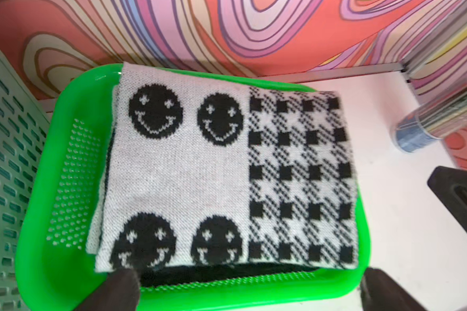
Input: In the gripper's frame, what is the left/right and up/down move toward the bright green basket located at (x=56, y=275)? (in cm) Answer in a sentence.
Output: The sideways and vertical offset from the gripper's axis to the bright green basket located at (x=56, y=275) is 18.0 cm left and 13.9 cm down.
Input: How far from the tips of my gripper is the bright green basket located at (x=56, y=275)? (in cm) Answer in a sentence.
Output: The bright green basket located at (x=56, y=275) sits 25.1 cm from the gripper's fingertips.
